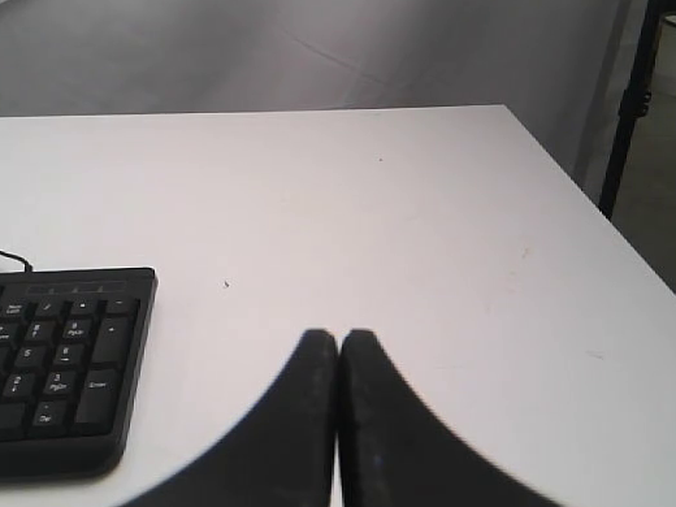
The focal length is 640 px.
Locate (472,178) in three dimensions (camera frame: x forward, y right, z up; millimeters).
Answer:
(557, 117, 65)

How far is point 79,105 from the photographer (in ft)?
2.810

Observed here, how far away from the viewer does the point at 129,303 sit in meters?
0.377

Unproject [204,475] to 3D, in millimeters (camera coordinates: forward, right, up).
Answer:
(68, -14, -23)

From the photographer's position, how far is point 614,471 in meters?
0.317

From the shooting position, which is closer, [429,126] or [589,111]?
[429,126]

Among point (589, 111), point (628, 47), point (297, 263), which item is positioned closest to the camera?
point (297, 263)

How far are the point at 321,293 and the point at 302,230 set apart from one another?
3.01 inches

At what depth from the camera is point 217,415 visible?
1.109 feet

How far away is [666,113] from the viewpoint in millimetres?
2410

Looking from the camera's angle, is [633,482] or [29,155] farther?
[29,155]

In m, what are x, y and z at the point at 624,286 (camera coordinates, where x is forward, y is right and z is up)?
(0.437, 0.193, -0.022)

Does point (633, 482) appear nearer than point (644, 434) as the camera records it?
Yes

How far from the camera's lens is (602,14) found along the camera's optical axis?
0.879m

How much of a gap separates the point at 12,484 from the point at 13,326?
90 millimetres

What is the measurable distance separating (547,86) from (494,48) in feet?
0.348

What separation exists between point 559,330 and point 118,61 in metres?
0.673

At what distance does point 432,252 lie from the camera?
0.464m

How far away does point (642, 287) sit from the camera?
43.6 cm

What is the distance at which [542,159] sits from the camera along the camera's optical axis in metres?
0.591

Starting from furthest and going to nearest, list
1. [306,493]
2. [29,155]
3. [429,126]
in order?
[429,126] → [29,155] → [306,493]

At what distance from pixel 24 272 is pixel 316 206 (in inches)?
8.53

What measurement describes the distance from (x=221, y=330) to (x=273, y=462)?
1.067 ft
